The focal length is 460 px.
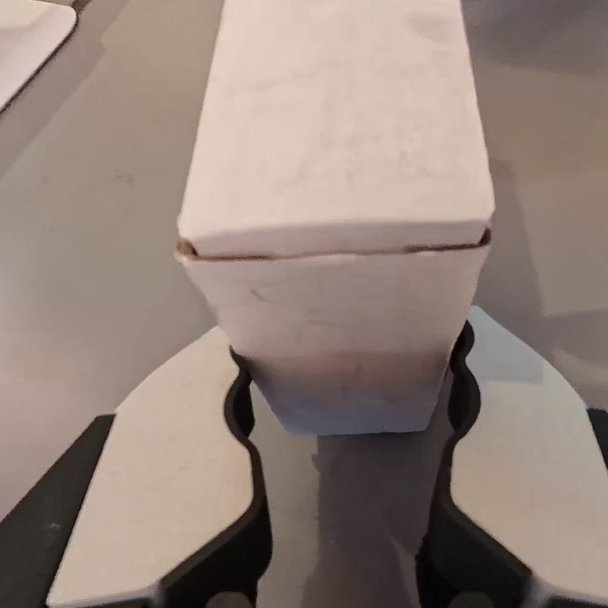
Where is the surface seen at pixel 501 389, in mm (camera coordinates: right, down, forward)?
(41, 18, 90)

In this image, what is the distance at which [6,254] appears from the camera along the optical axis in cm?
32.0

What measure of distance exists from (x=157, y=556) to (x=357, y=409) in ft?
0.270

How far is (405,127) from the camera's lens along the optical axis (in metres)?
0.081

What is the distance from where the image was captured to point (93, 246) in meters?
0.292

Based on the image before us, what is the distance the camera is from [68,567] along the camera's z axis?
0.064 metres

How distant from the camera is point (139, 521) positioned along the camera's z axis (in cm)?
6.9

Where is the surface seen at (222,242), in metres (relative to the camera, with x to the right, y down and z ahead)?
(-0.012, -0.009, 0.078)

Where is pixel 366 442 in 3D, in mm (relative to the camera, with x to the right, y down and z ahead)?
(25, 55, 174)

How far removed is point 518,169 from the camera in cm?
20.5

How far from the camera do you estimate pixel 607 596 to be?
0.052m

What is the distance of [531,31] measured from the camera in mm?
241

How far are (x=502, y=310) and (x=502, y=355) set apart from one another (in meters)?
0.085

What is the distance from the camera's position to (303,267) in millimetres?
80
